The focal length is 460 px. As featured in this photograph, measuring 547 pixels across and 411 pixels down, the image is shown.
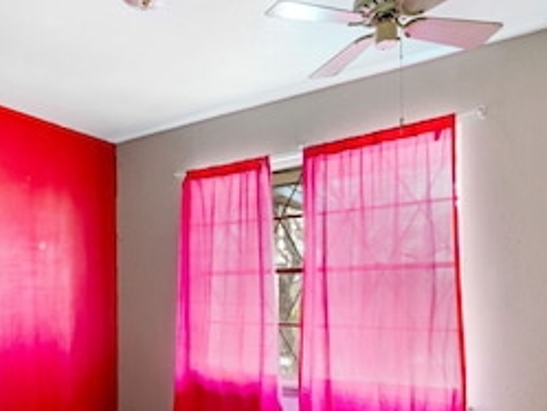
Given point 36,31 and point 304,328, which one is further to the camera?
point 304,328

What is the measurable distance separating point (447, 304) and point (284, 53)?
1.71 m

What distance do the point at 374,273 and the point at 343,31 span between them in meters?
1.36

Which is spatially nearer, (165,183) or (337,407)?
(337,407)

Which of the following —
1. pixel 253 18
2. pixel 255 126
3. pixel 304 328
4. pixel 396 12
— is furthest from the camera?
pixel 255 126

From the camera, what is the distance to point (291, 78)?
3312 mm

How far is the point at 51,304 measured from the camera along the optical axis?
132 inches

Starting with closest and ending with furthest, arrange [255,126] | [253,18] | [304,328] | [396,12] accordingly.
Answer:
[396,12], [253,18], [304,328], [255,126]

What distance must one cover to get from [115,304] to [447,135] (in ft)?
9.32

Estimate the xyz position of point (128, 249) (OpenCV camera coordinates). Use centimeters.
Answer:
(-135, 42, 400)

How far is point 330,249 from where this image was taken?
123 inches

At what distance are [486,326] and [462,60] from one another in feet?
4.97

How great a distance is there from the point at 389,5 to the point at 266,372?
227 centimetres

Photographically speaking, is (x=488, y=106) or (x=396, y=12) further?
(x=488, y=106)

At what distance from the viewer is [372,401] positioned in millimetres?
2835

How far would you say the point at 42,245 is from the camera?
3355mm

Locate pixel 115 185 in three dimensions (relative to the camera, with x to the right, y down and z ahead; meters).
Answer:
(-1.51, -0.16, 4.17)

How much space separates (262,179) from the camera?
3451 mm

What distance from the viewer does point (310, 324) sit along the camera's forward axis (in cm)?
310

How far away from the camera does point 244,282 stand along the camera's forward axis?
11.0 ft

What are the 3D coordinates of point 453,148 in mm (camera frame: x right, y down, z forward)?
(920, -256, 2947)

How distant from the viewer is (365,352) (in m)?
2.91

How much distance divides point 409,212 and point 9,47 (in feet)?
8.11
